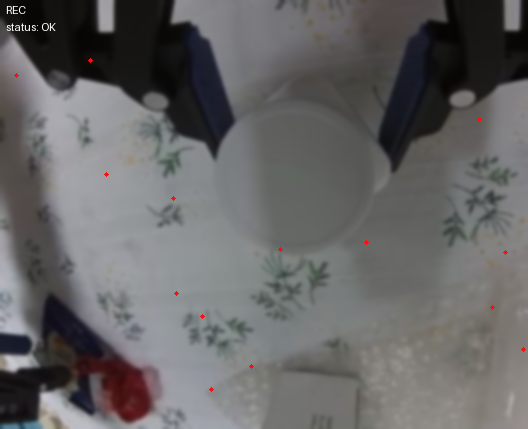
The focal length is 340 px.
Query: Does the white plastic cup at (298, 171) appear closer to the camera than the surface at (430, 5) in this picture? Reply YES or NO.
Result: YES.
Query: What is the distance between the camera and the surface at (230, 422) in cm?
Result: Around 22.7 cm.
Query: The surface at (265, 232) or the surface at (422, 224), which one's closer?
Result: The surface at (265, 232).
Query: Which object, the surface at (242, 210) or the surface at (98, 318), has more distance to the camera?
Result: The surface at (98, 318).
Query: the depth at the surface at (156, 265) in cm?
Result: Around 19.9 cm.
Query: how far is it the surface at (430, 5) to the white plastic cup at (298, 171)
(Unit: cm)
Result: Around 11.1 cm.
